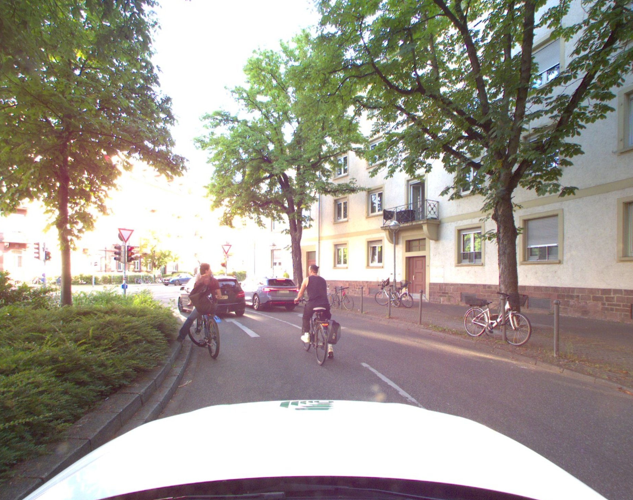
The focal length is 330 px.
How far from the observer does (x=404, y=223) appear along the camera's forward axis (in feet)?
55.7

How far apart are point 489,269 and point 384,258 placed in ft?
21.0

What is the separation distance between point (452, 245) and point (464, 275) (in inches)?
58.7

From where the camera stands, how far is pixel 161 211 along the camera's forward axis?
2164 inches

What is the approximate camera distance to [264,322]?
10601 mm

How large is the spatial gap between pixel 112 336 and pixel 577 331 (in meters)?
10.3

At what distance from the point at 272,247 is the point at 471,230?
526 inches

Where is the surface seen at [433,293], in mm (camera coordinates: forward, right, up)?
(16292, 5658, -2160)

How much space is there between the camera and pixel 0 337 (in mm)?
3933

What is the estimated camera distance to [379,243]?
2000 centimetres

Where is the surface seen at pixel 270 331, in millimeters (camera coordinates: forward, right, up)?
(8967, -1296, -2239)

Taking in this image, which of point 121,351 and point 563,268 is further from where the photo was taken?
point 563,268

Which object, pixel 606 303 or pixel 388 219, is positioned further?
pixel 388 219

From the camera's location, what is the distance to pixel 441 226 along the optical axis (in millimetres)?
16184

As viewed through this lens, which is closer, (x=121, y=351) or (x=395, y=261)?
(x=121, y=351)

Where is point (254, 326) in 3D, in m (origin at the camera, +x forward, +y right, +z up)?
(9.75, -1.90, -2.28)

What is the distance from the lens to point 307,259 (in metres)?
25.7

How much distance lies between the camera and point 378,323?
10.6m

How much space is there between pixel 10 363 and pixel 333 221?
68.4ft

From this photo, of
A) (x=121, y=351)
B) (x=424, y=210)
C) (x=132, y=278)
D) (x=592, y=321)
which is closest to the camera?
(x=121, y=351)

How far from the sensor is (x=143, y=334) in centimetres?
481

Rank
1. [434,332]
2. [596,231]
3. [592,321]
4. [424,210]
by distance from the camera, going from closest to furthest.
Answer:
[434,332] < [592,321] < [596,231] < [424,210]

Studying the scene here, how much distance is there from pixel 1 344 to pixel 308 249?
21896 millimetres
